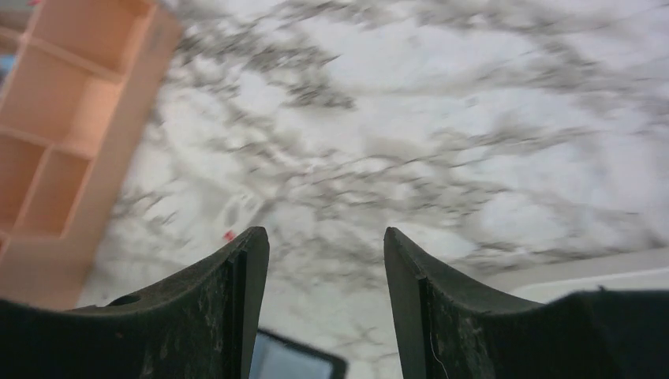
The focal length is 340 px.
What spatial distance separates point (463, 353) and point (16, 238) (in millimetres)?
363

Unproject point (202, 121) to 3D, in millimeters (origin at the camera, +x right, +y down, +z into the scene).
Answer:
(-138, -71, 350)

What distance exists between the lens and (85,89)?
1.145ft

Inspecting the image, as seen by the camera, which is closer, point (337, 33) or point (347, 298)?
point (347, 298)

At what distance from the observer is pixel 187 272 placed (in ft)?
0.309

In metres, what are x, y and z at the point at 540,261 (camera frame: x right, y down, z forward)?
(0.167, 0.057, 0.277)

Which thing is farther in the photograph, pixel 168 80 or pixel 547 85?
pixel 168 80

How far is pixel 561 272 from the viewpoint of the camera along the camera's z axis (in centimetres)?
27.4

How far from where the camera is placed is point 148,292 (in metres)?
0.081

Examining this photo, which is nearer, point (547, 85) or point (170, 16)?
point (547, 85)

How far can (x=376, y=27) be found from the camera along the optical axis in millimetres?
326

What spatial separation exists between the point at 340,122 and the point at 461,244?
0.502 feet

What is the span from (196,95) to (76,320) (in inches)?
13.88

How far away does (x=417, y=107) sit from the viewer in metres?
0.310

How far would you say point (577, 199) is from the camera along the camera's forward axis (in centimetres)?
27.7

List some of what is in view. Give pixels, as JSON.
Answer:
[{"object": "holder", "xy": [296, 365]}]

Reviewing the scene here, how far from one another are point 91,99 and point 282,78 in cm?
19.8

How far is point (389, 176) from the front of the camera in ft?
1.011
